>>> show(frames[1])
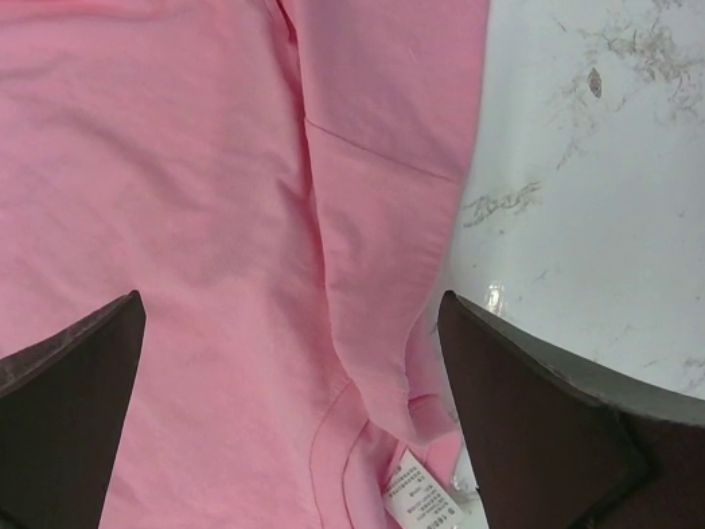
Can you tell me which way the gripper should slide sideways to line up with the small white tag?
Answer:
right
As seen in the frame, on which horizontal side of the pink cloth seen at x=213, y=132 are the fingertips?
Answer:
right
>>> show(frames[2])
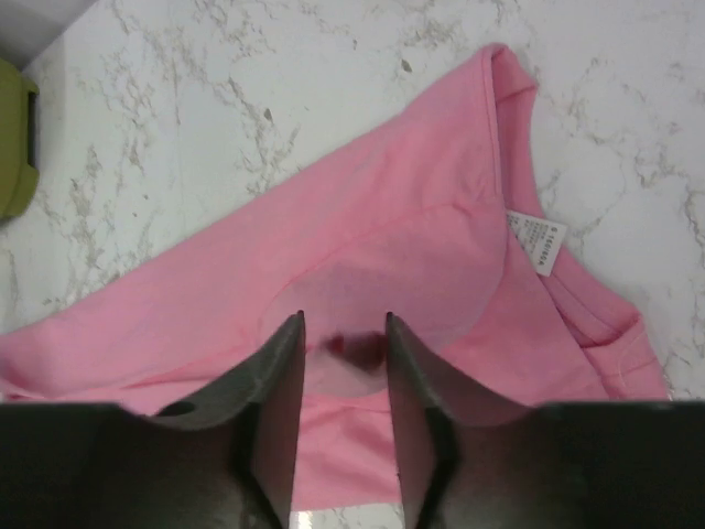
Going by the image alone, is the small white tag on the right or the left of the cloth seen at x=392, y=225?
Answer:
right
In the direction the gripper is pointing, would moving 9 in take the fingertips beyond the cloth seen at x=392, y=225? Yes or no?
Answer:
yes
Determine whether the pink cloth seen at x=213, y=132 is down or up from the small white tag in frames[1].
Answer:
up
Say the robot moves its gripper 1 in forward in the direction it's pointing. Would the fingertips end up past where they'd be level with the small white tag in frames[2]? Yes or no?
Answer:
no
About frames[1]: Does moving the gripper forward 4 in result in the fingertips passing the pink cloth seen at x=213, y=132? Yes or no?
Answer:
no
